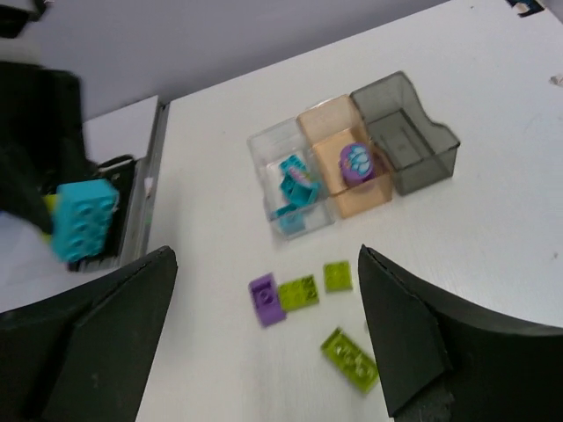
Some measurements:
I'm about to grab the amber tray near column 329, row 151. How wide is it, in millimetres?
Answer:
Around 86mm
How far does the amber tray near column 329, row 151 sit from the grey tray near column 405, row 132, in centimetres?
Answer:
Around 11.6cm
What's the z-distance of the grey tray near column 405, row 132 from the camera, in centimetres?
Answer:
Around 50.7cm
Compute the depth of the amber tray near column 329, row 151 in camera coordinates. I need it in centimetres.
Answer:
Around 53.7cm
